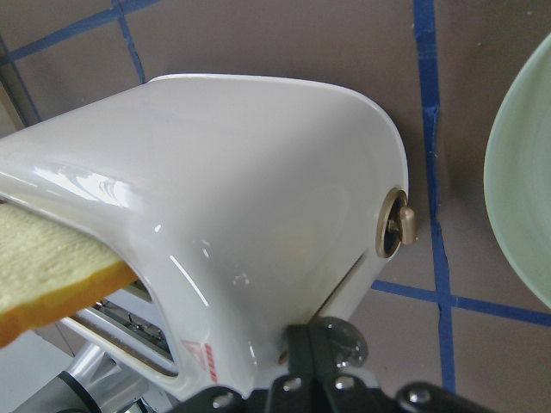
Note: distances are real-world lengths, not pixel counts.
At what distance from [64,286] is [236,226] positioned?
7.2 cm

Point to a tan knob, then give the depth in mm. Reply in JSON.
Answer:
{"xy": [398, 225], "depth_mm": 224}

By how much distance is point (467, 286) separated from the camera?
26.4 centimetres

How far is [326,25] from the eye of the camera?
0.771ft

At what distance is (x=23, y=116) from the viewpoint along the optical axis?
20.74 inches

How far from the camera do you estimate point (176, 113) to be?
0.220 meters

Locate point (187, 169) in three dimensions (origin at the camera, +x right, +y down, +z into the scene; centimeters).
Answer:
(-3.7, -1.5, 16.4)

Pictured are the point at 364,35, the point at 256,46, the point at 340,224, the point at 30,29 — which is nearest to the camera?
the point at 340,224

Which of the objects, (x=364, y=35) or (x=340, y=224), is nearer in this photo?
(x=340, y=224)

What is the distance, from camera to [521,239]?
208 millimetres

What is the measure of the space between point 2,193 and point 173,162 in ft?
0.323

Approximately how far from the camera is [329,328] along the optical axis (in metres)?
0.157

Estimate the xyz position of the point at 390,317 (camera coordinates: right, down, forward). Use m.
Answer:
(0.090, 0.088, 0.317)

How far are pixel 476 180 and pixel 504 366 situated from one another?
0.142 metres

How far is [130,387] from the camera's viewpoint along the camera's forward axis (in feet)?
2.439

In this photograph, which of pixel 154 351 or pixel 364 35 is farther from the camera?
pixel 364 35

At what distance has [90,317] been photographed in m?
0.234

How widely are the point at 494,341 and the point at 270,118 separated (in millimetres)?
216
